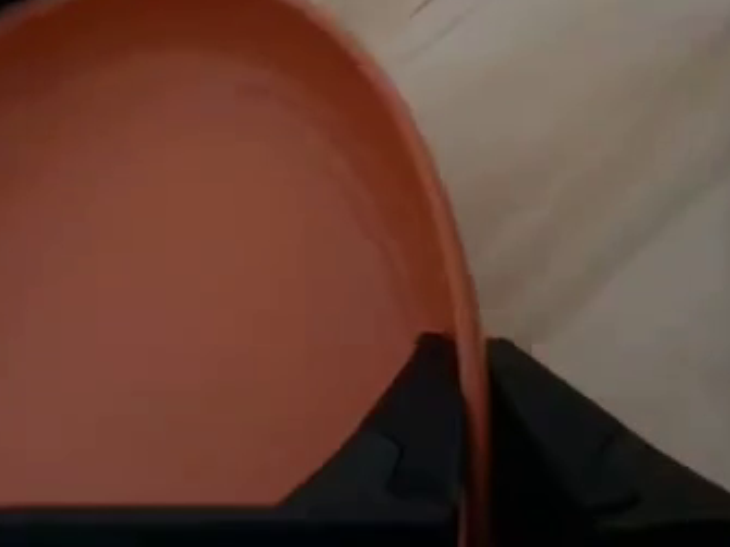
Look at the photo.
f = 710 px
Roughly how much farther back than the surface at (404, 249) is the surface at (131, 110)?
[A] 19.2 cm
[B] 2.0 cm
[C] 9.1 cm
[D] 4.3 cm
Answer: D
What's the distance to the surface at (493, 354) from the camera position?
[A] 5.1 cm
[B] 9.6 cm
[C] 2.8 cm
Answer: B
what depth is the surface at (408, 284) at
[A] 12.7 cm
[B] 18.8 cm
Answer: A
In three-dimensional space, how far apart are the surface at (44, 214) and the surface at (351, 327)?
[A] 18.4 cm
[B] 9.3 cm
Answer: B
Can you tell if the surface at (44, 214) is more than 10 cm away from the camera?
[A] No
[B] Yes
Answer: B
